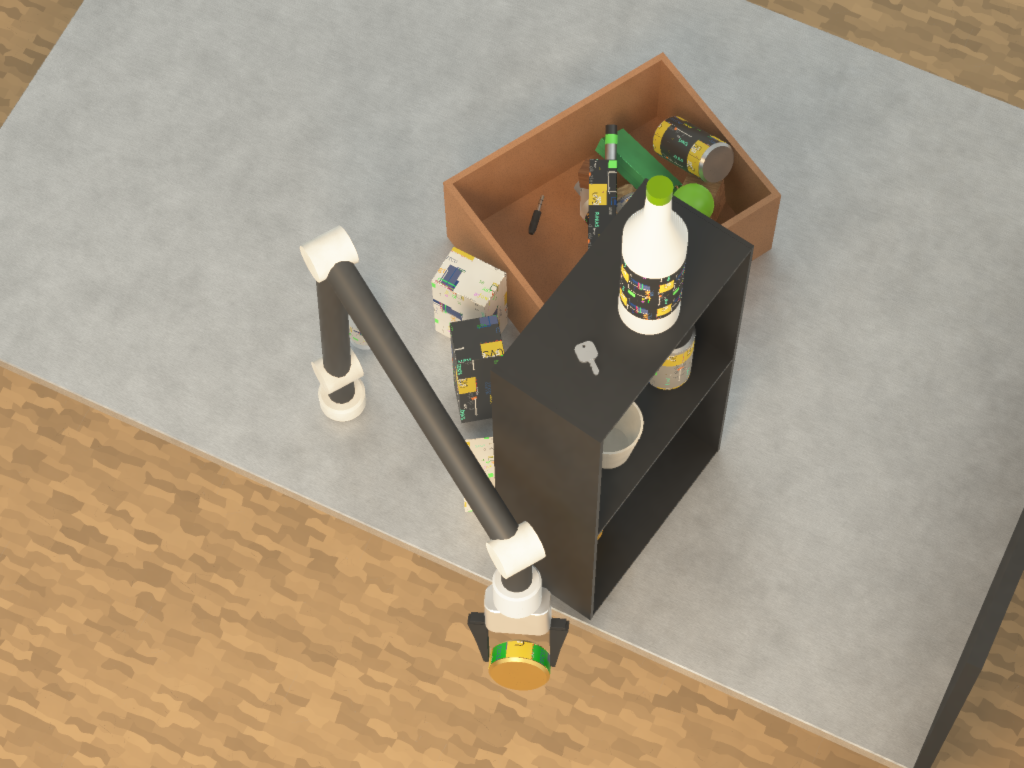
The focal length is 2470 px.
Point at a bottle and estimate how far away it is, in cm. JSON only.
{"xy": [653, 262], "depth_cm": 285.5}
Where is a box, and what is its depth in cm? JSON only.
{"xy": [468, 291], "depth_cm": 358.6}
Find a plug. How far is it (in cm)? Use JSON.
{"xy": [535, 217], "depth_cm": 380.9}
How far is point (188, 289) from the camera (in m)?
3.78
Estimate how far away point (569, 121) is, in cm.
372.6
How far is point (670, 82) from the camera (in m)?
3.76
